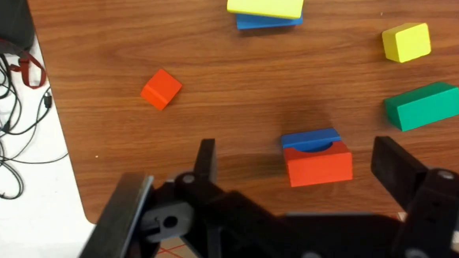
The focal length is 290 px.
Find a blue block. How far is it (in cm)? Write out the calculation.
Location: (310, 136)
Endpoints: (282, 146), (340, 137)
Span in pixels = √((340 - 282)² + (146 - 137)²) = 59 px
Physical span ≈ 6.0 cm
Depth = focal length × physical span / span in pixels = 290 × 6.0 / 59 = 29.5 cm
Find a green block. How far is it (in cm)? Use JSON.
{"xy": [426, 110], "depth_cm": 29.1}
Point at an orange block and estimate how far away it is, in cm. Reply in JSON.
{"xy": [320, 167], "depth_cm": 28.0}
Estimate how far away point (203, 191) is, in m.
0.105
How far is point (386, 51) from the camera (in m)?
0.298
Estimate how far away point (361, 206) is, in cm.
35.9
